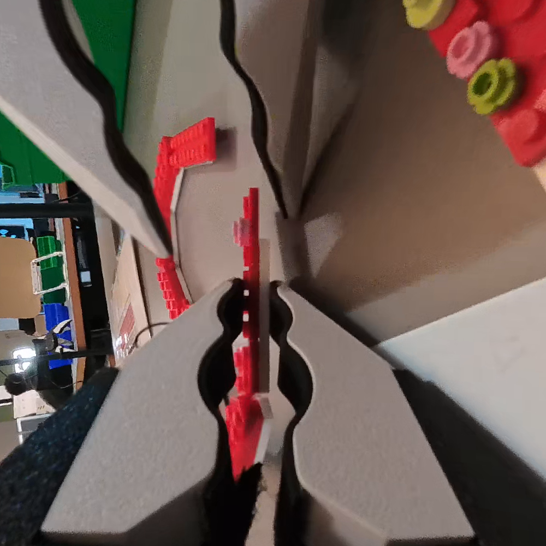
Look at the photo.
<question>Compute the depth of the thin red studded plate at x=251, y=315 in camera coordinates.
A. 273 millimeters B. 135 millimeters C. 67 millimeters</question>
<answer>B</answer>
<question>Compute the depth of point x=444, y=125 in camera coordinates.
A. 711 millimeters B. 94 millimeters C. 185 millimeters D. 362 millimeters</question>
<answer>B</answer>
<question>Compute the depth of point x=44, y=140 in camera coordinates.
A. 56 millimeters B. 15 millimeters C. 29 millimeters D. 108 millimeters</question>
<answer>D</answer>
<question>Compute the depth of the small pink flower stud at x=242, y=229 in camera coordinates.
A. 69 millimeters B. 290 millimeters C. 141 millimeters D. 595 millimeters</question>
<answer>C</answer>
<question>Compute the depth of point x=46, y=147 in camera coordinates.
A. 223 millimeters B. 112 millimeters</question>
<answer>B</answer>
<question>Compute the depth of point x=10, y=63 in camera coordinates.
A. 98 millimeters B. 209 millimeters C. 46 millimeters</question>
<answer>A</answer>
